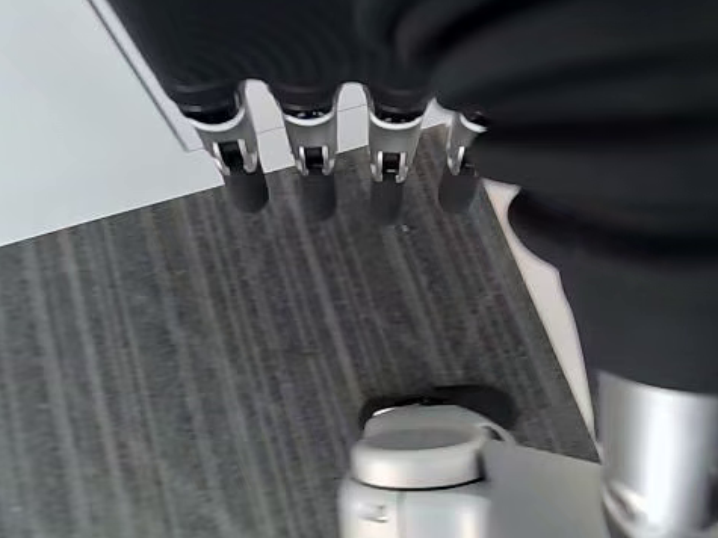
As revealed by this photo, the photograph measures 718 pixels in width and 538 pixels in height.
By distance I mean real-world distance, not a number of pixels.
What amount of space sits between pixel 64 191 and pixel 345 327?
378 mm

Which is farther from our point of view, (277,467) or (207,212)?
(207,212)

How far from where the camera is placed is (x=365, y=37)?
0.064m

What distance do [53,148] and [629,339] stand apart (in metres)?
0.611

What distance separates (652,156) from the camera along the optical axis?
0.051 meters

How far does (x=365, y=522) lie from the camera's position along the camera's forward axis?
0.766 ft

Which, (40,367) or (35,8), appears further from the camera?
(40,367)

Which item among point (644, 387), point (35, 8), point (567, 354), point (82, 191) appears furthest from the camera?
point (82, 191)

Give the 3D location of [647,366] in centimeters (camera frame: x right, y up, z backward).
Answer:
(4.2, -1.4, -6.5)

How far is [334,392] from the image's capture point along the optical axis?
58.8 centimetres

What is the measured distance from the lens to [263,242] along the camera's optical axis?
2.148 feet

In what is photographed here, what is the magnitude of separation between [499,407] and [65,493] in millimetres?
532

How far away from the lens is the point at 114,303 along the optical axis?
0.643 meters

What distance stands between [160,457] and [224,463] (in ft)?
0.256

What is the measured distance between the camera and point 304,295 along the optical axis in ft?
2.062

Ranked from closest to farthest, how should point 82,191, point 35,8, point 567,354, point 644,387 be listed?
point 644,387 → point 35,8 → point 567,354 → point 82,191

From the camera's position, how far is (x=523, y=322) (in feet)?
1.947

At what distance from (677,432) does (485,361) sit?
1.751 feet

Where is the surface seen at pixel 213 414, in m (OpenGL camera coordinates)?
(-0.179, -0.182, -0.590)

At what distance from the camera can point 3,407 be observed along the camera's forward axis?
0.613 meters

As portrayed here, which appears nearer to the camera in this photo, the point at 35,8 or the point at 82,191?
the point at 35,8

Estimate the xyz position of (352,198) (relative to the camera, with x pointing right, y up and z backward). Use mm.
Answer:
(-7, 97, -664)

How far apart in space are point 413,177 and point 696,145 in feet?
2.085
